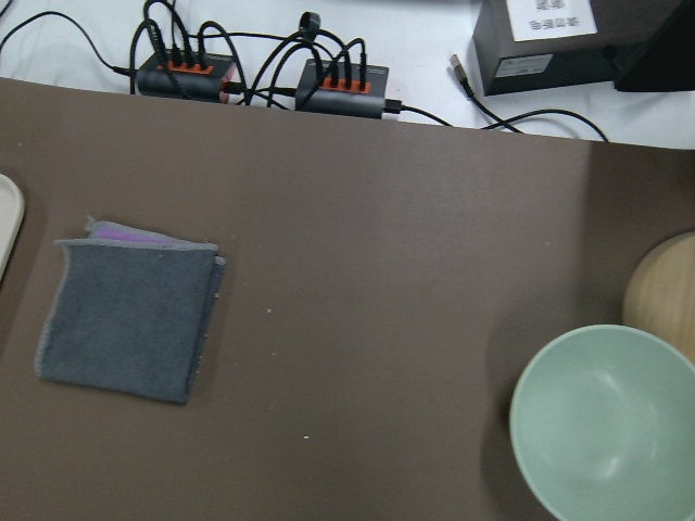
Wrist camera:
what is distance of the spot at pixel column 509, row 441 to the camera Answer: I'd say 372 mm.
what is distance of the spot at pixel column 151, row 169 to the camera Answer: I'd say 436 mm.
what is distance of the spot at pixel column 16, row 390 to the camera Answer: I'd say 396 mm.
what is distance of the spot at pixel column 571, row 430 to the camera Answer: I'd say 364 mm.
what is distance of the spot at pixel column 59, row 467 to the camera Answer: I'd say 381 mm.
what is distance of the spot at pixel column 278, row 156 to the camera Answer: I'd say 434 mm.
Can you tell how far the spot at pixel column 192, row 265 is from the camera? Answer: Somewhere near 402 mm.
